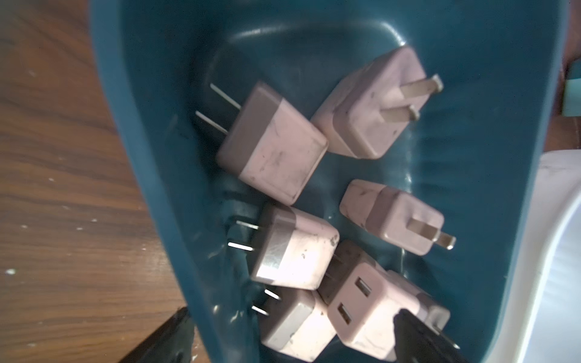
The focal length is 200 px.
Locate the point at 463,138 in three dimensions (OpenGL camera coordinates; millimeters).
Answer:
(104, 27, -121)

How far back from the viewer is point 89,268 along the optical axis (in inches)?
4.33

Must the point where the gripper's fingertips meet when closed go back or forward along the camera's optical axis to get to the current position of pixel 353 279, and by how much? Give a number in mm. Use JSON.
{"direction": "forward", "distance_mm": 23}

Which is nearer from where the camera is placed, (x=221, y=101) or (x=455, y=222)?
(x=221, y=101)

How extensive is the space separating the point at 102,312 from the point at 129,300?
1.5 cm

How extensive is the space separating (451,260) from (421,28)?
14.2 centimetres

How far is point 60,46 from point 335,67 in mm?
129

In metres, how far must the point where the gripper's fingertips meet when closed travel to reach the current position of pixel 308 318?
0.039

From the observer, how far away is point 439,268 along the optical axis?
151mm

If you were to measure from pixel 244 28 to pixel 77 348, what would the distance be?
19.1cm

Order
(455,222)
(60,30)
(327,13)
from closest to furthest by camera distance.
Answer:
(60,30), (327,13), (455,222)

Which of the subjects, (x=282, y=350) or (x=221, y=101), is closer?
(x=221, y=101)

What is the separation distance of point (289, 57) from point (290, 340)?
154mm

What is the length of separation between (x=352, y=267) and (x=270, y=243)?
53 mm

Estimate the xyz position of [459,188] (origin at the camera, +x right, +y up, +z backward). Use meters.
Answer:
(0.108, -0.001, -0.130)

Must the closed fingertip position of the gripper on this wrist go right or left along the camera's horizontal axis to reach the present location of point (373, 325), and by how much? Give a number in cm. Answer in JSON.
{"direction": "right", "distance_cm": 4.4}

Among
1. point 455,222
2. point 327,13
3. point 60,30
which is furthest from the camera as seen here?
point 455,222

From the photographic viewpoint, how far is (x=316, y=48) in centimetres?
11.3

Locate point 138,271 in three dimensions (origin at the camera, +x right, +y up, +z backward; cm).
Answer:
(-8.8, -4.6, -11.8)

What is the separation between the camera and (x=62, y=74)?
0.088m

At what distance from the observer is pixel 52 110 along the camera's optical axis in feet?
0.297

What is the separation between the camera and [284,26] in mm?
105

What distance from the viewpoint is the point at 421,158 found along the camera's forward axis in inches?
5.67

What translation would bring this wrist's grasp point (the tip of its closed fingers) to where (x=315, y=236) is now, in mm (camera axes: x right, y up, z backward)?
(14, 25, -17)

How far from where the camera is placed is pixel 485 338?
0.137m

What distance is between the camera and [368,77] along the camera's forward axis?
0.089 meters
